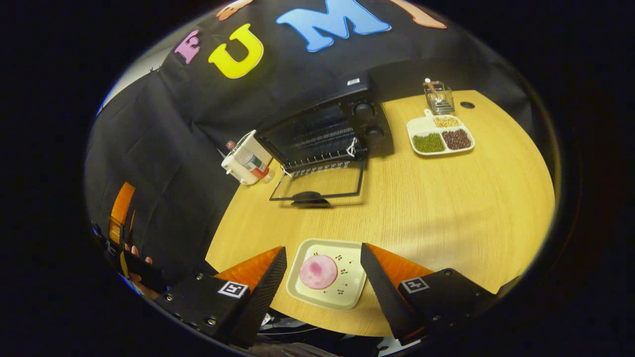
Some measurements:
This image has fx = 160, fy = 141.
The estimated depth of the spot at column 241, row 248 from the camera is 40.3 centimetres.
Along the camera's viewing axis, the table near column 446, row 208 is 20.4 centimetres out.
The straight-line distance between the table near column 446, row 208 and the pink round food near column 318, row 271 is 25.8 centimetres.
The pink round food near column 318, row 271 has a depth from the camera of 24.2 centimetres.
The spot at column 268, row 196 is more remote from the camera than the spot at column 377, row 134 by 20.8 centimetres.
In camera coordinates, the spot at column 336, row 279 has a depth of 22.2 centimetres.
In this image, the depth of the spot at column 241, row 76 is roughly 49.3 centimetres.
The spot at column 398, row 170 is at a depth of 31.4 centimetres.
